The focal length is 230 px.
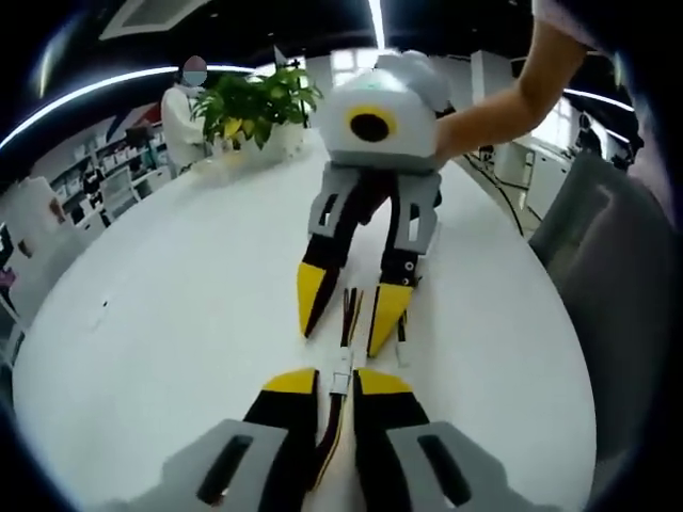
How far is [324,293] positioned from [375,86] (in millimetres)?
141

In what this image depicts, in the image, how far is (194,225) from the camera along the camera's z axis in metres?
0.348

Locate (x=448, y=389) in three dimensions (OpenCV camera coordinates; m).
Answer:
(0.074, 0.085, 0.122)

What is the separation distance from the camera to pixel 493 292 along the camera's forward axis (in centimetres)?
18.1

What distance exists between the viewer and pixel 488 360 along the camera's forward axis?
13.2 cm

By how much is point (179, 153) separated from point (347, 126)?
1495mm

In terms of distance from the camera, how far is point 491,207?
1.047ft

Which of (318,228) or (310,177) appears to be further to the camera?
(310,177)

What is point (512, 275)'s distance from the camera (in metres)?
0.195

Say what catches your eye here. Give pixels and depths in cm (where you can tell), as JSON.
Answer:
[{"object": "grey chair", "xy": [603, 256]}, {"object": "white table", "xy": [160, 320], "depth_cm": 18.1}, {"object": "potted plant", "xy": [256, 107], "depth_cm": 46.3}, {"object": "white connector", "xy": [342, 376], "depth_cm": 13.9}]

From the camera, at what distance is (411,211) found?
0.488 feet

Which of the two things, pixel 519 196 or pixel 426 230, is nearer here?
pixel 426 230

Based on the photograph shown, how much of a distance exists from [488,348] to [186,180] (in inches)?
39.77

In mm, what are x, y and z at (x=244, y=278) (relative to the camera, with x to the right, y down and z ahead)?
(-101, 15, 225)

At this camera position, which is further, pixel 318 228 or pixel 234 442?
pixel 318 228

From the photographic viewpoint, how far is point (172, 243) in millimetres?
307

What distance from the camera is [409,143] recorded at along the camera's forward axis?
11.9 centimetres

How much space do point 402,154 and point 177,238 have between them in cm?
37.5
